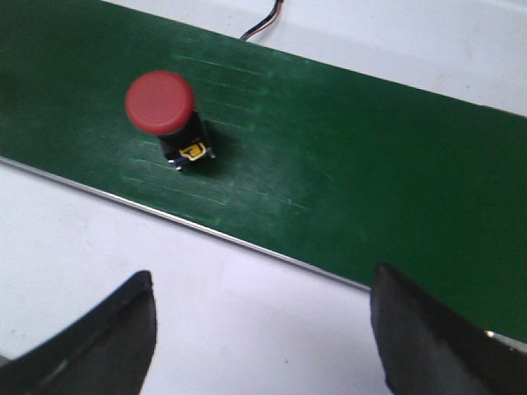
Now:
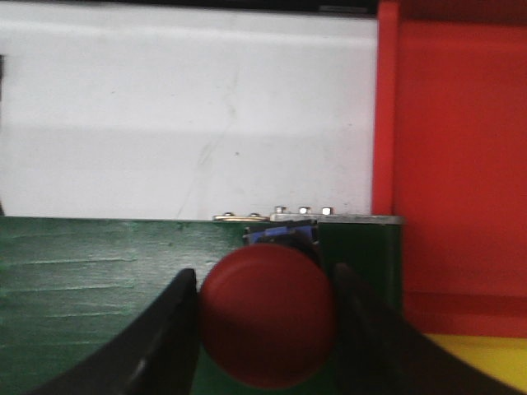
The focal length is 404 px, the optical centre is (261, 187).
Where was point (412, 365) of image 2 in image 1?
on the gripper
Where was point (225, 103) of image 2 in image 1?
[464, 45]
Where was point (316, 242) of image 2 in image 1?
on the gripper
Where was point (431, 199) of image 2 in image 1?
out of view
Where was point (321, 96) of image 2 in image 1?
out of view
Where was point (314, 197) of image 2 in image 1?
out of view
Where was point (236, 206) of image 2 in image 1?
hidden
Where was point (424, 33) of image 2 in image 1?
out of view
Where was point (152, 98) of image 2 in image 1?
[404, 28]
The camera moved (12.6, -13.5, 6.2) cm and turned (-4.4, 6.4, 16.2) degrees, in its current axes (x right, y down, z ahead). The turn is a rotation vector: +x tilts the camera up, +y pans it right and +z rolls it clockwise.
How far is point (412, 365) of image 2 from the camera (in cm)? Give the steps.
Match in image 1: it moves with the camera, so can't triangulate
Estimated depth ≈ 6.7 cm
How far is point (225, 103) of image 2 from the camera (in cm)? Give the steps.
Match in image 1: (464, 45)
Lens distortion: small
Without the rotation = (464, 45) rotated by (4.4, -6.4, -16.2) degrees = (366, -29)
Disparity in x = 366 − 225 = 141 px
Pixels from centre = 366 − 261 = 105 px
Depth = (focal length × move right − pixels from centre × move ahead) ÷ disparity = (404 × 12.6 − 105 × 6.2) ÷ 141 = (5090.4 − 651) ÷ 141 = 4439.4 ÷ 141 = 31.5 cm
